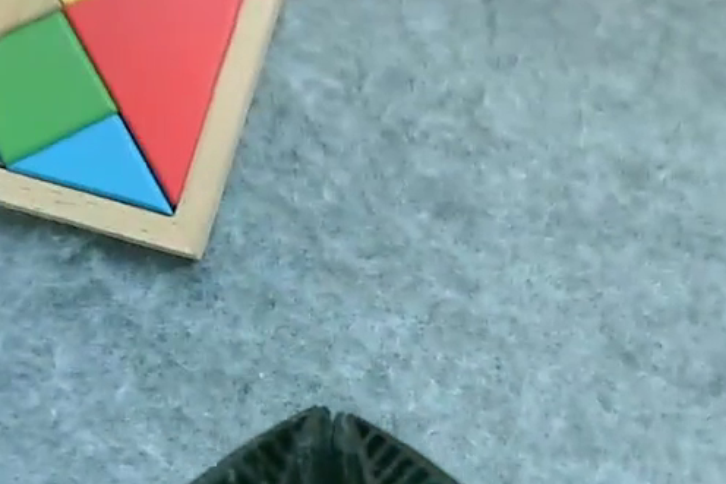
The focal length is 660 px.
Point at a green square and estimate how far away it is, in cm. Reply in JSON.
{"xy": [32, 87], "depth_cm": 18.9}
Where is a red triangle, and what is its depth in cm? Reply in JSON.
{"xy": [157, 28], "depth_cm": 19.5}
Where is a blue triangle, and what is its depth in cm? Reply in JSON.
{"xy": [98, 160], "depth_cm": 18.9}
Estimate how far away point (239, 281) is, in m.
0.20
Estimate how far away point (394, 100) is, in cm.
21.0
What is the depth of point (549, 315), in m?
0.21
